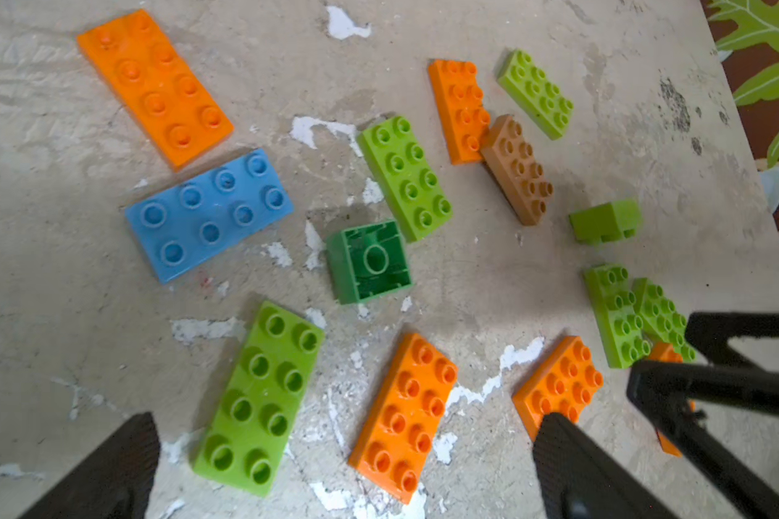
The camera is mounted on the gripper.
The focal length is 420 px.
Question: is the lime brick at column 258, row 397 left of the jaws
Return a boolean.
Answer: true

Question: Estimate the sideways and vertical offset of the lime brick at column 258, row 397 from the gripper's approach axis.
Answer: 3.7 centimeters left, 5.1 centimeters down

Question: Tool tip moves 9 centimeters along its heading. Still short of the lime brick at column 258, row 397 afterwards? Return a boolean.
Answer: false

